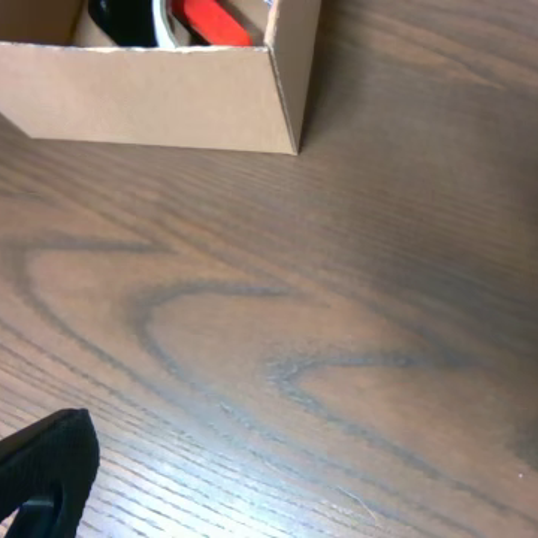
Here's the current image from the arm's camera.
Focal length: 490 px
gripper cam: up or down to line up with the red cutter?
up
How far must the arm move sideways so the gripper is aligned with the red cutter, in inches? Just the number. Positive means right.
-3.0
From this vantage point, how far off is the red cutter, in inches? Just the number.
12.5
